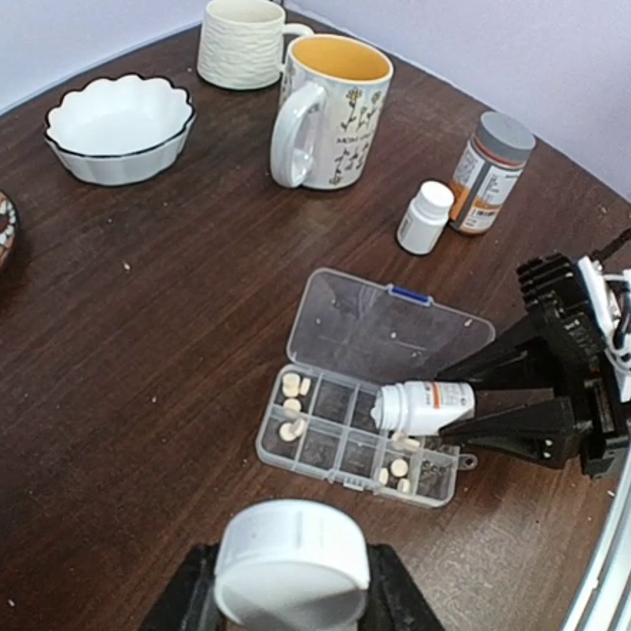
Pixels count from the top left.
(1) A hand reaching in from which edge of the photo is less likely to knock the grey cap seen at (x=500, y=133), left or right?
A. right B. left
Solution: B.
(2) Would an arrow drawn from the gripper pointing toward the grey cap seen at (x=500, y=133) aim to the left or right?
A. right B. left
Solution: A.
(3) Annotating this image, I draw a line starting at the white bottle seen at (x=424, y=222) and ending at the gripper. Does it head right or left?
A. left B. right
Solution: A.
